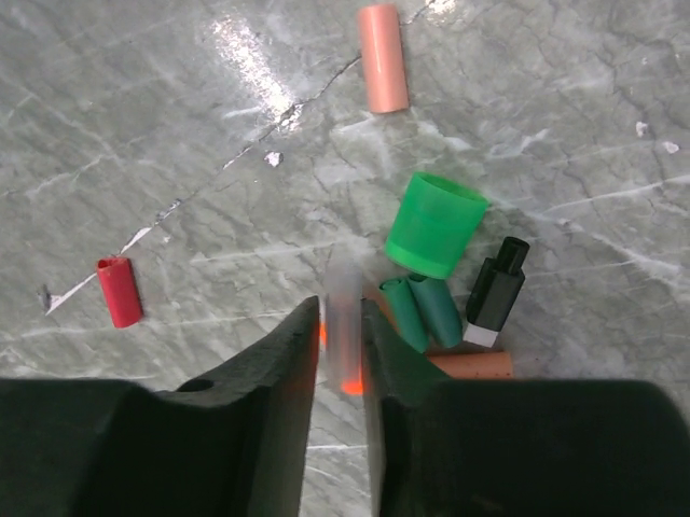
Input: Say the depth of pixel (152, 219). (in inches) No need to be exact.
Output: About 7 in from the camera.
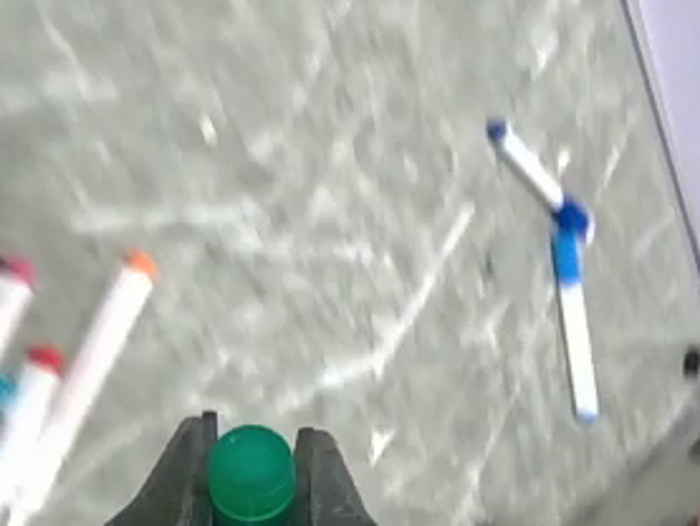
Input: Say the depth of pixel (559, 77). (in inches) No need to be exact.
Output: About 21 in from the camera.
